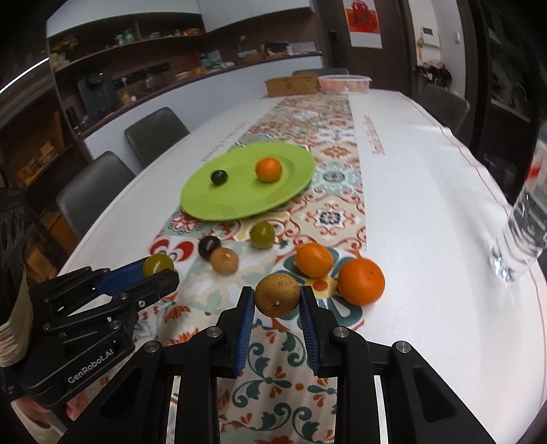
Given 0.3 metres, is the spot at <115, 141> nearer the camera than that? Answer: Nope
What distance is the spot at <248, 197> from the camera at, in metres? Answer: It's about 0.295 metres away.
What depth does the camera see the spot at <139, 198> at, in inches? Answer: The depth is 15.7 inches.
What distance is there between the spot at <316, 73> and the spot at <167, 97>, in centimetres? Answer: I'd say 94.5 centimetres.
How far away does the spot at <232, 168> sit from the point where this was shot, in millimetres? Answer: The camera is 366 millimetres from the spot at <232, 168>.
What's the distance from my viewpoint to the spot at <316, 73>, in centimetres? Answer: The spot at <316, 73> sits about 97.3 centimetres away.
